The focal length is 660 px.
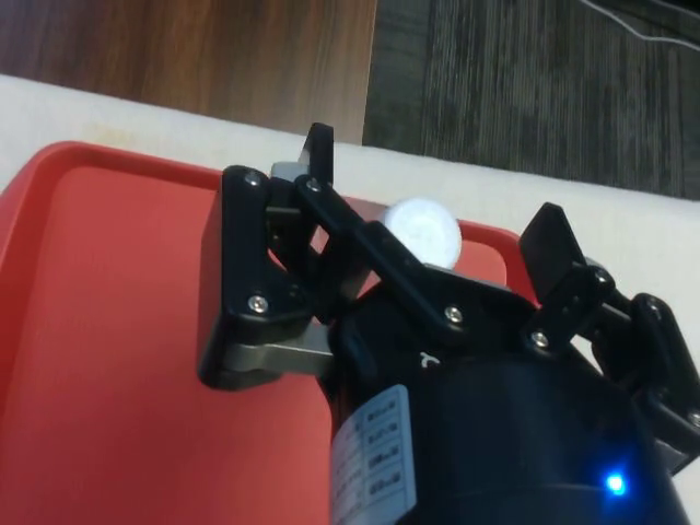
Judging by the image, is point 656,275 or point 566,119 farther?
point 566,119

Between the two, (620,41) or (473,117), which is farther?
(620,41)

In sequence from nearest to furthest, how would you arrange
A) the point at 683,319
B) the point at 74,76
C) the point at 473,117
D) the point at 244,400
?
the point at 244,400 < the point at 74,76 < the point at 683,319 < the point at 473,117

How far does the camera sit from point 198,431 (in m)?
0.423

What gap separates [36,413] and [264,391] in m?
0.136

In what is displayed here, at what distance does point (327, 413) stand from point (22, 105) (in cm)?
28.5

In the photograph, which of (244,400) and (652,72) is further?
(652,72)

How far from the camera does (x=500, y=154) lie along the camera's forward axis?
1454mm

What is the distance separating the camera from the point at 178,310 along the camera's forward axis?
43.5 cm

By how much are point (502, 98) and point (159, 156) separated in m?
1.170

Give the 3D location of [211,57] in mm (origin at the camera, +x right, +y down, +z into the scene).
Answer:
(-107, -166, 511)

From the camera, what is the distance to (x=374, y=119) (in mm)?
1398

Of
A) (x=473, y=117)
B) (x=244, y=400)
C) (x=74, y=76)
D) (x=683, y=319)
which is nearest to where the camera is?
(x=244, y=400)

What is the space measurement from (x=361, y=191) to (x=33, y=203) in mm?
217

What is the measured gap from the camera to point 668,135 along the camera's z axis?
5.208 feet

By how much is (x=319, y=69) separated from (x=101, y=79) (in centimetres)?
16.3

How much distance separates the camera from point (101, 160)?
1.436 ft

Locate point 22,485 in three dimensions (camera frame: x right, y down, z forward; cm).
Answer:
(-19.2, 12.3, 39.0)

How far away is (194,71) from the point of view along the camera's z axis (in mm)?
506

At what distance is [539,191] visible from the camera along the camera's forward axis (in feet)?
1.739

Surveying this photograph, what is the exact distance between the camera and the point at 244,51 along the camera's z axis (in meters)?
0.517

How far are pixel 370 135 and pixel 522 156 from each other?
1.142 feet

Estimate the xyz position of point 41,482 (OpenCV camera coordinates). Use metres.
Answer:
(-0.182, 0.122, 0.393)
